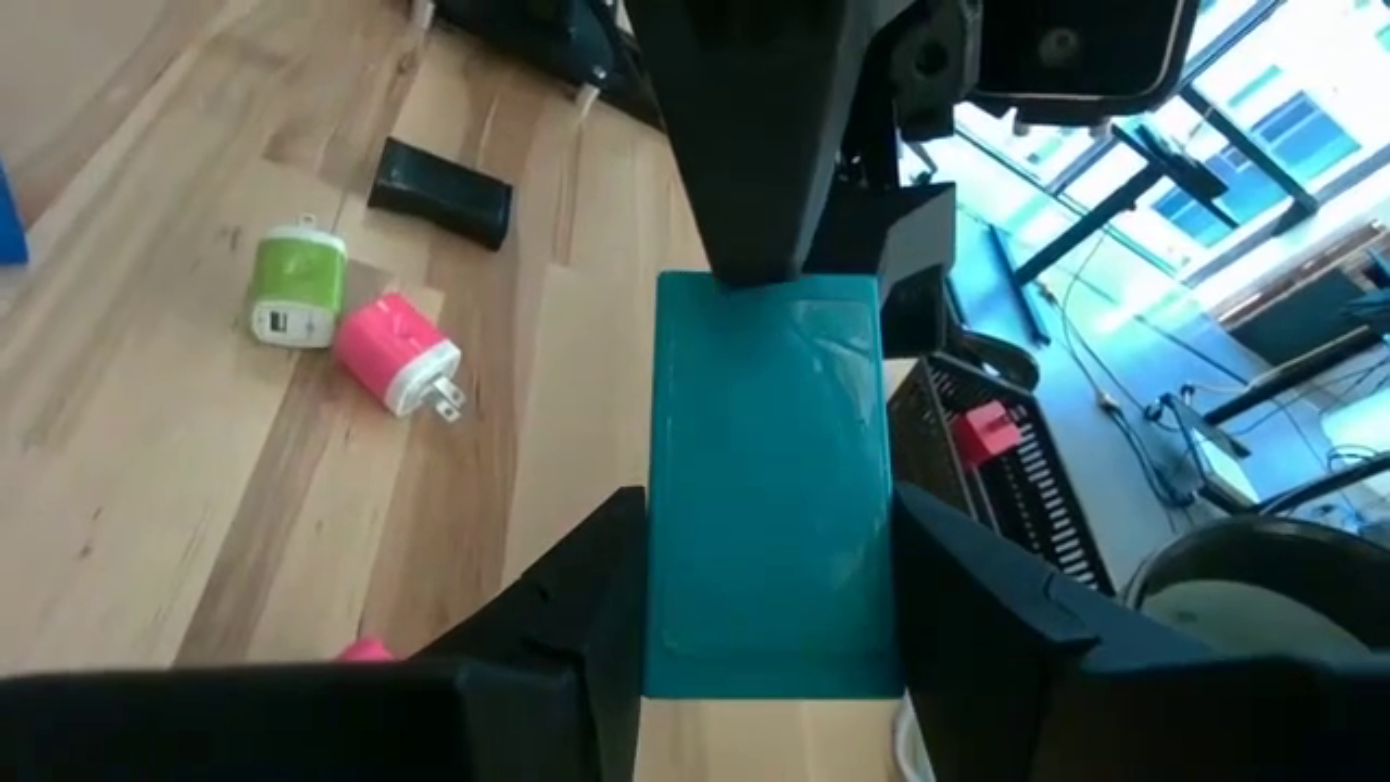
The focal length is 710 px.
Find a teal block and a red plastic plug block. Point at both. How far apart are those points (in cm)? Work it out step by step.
Teal block: pixel (769, 568), depth: about 8.8 cm
Red plastic plug block: pixel (987, 435), depth: about 39.8 cm
Difference in the image plane: about 15.0 cm
Depth difference = 39.8 - 8.8 = 31.0 cm
Total distance = sqrt(difference in the image plane^2 + depth difference^2) = sqrt(15.0^2 + 31.0^2) = 34.4 cm
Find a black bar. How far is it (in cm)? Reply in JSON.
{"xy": [1121, 198], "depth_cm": 280.7}
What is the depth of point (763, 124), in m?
0.09
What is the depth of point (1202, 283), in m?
4.26
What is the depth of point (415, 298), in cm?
30.2
